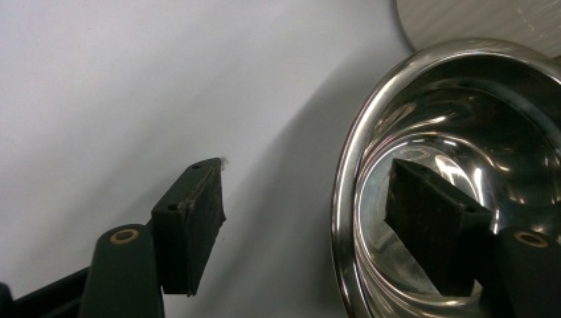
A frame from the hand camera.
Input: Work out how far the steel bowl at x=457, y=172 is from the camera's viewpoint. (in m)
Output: The camera is 0.129 metres from the steel bowl at x=457, y=172.
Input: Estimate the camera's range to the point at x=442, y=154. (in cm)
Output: 13.3 centimetres or so.
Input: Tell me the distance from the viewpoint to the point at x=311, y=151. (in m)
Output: Depth: 0.135 metres.
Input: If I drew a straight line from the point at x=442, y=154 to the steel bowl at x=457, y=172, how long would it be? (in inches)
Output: 0.4 inches or so.
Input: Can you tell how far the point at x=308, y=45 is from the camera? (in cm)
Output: Estimated at 14.1 centimetres.
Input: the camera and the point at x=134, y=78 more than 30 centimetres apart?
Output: no
